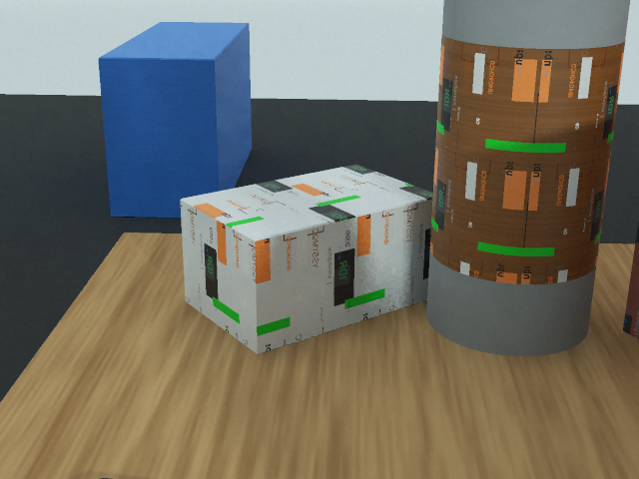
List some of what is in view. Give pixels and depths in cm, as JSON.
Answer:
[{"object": "box", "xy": [306, 253], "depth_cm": 44.9}]

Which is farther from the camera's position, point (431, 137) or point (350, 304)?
point (431, 137)

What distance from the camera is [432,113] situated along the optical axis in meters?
4.393

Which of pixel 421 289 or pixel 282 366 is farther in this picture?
pixel 421 289

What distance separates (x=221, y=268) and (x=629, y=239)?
2.497m

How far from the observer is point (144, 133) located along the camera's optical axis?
2.802 meters

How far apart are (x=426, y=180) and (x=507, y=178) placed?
293.0 centimetres

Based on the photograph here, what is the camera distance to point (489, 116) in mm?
415

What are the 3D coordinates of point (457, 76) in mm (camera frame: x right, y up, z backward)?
(66, 78, -424)

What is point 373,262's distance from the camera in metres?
0.479

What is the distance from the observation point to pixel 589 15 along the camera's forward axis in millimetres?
394

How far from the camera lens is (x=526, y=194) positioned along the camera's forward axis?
42.1 centimetres

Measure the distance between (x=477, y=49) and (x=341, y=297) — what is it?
5.83 inches

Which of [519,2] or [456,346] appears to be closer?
[519,2]

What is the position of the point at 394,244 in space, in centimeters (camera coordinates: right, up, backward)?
(4.1, -0.3, -48.5)

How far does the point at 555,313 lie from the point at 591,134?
0.092m

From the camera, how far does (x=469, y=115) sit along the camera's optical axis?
422 millimetres

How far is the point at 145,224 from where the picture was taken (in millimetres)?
2851
